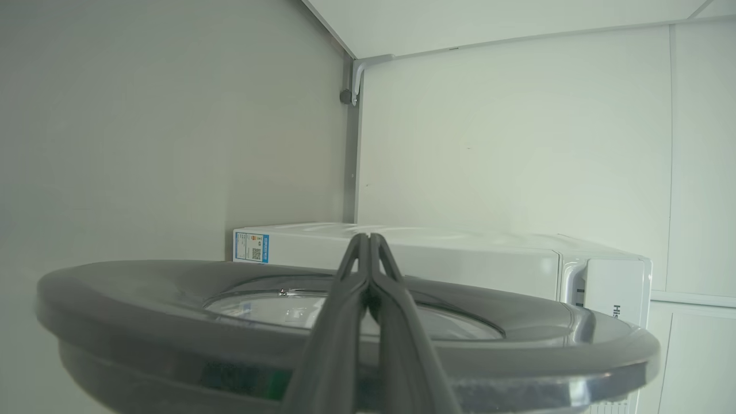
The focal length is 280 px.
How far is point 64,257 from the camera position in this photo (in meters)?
0.401

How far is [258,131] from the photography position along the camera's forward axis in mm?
799

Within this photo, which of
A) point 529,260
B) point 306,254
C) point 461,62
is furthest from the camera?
point 461,62

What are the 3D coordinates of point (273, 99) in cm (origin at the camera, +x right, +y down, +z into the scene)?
(-29.4, -37.3, 85.9)

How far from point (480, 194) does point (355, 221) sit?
0.512 metres

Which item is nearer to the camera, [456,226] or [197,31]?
[197,31]

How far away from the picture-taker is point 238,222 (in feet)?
2.376

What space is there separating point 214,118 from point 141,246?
1.102ft

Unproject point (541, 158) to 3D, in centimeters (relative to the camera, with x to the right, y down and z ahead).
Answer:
(58.7, -20.4, 93.3)

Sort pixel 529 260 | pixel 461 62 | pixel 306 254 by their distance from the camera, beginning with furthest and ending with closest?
pixel 461 62
pixel 306 254
pixel 529 260

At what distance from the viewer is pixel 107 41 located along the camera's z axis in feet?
1.488

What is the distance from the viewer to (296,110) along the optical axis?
0.971 m

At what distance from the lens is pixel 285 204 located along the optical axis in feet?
2.972

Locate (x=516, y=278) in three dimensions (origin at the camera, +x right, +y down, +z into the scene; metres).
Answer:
(0.254, 0.102, 0.476)

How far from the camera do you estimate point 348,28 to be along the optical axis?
1.026m

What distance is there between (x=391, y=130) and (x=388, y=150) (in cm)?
8.5

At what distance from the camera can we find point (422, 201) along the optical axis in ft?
3.576

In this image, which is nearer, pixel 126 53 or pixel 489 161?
pixel 126 53

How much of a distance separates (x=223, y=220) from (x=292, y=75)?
573mm

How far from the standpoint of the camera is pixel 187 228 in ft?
1.943

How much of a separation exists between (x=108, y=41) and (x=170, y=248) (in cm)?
38.5

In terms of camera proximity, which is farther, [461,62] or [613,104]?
[461,62]

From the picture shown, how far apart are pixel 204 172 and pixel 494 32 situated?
101.7 centimetres
